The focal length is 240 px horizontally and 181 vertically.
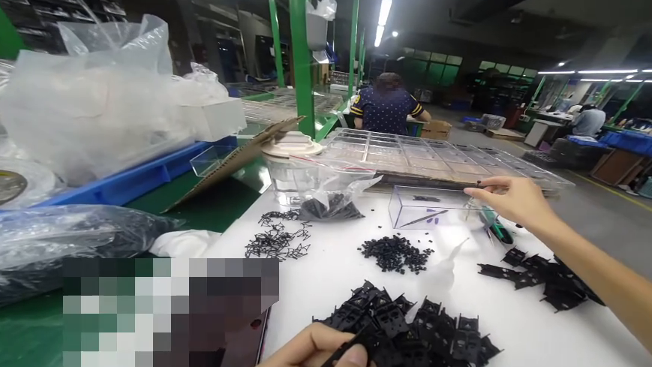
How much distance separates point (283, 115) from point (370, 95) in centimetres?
49.6

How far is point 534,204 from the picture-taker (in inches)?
8.94

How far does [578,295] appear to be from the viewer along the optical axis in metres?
0.213

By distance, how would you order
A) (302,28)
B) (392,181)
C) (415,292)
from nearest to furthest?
(415,292)
(392,181)
(302,28)

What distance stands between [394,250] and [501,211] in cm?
15.5

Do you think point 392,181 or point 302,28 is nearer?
point 392,181

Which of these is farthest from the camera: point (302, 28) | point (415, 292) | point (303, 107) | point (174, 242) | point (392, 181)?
point (303, 107)

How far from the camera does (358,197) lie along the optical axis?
0.466 m

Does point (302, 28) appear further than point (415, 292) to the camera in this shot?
Yes

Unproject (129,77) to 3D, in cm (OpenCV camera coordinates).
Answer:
(-24.3, -18.4, 41.7)

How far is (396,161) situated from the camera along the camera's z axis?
0.505m

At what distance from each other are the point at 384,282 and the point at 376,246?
63mm

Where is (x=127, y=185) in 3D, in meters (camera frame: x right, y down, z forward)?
(-0.312, 0.007, 0.519)

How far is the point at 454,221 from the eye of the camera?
1.197ft

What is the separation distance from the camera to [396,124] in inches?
51.86

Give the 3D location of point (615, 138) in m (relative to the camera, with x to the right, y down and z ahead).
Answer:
(3.396, -0.744, 2.042)

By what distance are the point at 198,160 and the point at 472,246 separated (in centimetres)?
63.1

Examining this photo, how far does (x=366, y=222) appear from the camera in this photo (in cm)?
38.2

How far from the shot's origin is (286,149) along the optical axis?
0.387 m

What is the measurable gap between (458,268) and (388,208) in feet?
0.589

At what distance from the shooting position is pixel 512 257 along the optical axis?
0.927 ft

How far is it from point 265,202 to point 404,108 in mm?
1177
